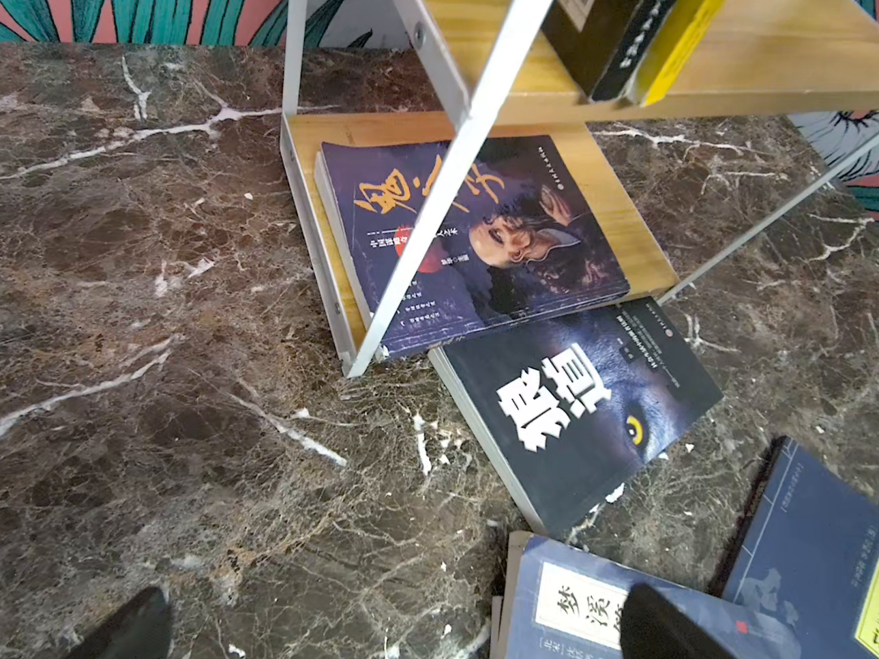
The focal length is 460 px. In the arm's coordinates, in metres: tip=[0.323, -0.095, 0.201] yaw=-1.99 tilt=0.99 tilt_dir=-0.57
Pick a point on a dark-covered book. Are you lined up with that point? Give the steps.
Dark-covered book: at (579, 390)
Going straight down, the gripper lands at: (311, 620)
Offset right in the image ≈ 0.188 m
Offset up in the image ≈ 0.140 m
Image right, in the arm's axes = (cos(yaw), sin(yaw)) = (cos(-1.99), sin(-1.99)) = (-0.407, -0.913)
Image up, in the arm's axes = (-sin(yaw), cos(yaw)) = (0.913, -0.407)
Move = offset right * image right + offset up * image up = 0.188 * (-0.407, -0.913) + 0.140 * (0.913, -0.407) = (0.051, -0.229) m
Goal = tip + move = (0.323, -0.095) + (0.051, -0.229) = (0.374, -0.324) m
Distance to move = sqrt(0.051^2 + (-0.229)^2) = 0.235 m
Lined up (within 0.02 m)? 0.235 >= 0.02, so no
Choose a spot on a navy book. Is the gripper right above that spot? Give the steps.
Navy book: at (521, 260)
Going straight down, the gripper lands at: (311, 620)
Offset right in the image ≈ 0.131 m
Offset up in the image ≈ 0.214 m
Image right, in the arm's axes = (cos(yaw), sin(yaw)) = (cos(-1.99), sin(-1.99)) = (-0.407, -0.913)
Image up, in the arm's axes = (-sin(yaw), cos(yaw)) = (0.913, -0.407)
Move = offset right * image right + offset up * image up = 0.131 * (-0.407, -0.913) + 0.214 * (0.913, -0.407) = (0.142, -0.207) m
Goal = tip + move = (0.323, -0.095) + (0.142, -0.207) = (0.465, -0.302) m
Distance to move = sqrt(0.142^2 + (-0.207)^2) = 0.251 m
Lined up (within 0.02 m)? 0.251 >= 0.02, so no
